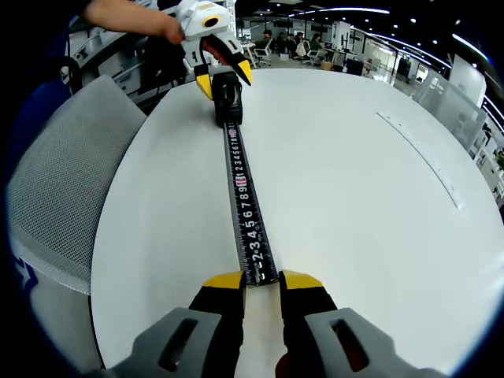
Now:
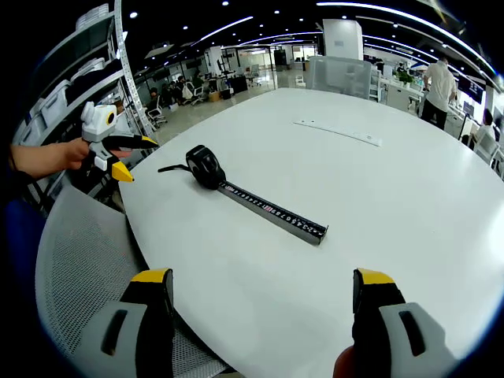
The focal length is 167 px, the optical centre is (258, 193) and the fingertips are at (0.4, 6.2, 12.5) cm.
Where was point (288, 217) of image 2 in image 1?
[246, 205]
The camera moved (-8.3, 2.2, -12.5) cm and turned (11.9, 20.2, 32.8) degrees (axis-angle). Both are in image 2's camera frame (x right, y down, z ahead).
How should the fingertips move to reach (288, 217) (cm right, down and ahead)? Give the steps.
Match in image 1: (246, 205)
Lens distortion: small
With the camera's turn undone = (246, 205) rotated by (-11.9, -20.2, -32.8) degrees = (205, 265)
Parallax in x = 205 - 288 = -83 px
Pixels from centre = 205 - 258 = -53 px
Depth = (focal length * move right - pixels from centre * move ahead) / parallax = (167 * (-8.3) - (-53) * (-12.5)) / (-83) = (-1386.1 - 662.5) / (-83) = -2048.6 / (-83) = 24.7 cm
Right of the camera: about 4.6 cm
Down from the camera: about 3.7 cm
From the fingertips = (right, down, depth) - fingertips = (4.6, 3.7, 24.7) - (0.4, 6.2, 12.5) = (4.2, -2.5, 12.2) cm
Between the fingers? no
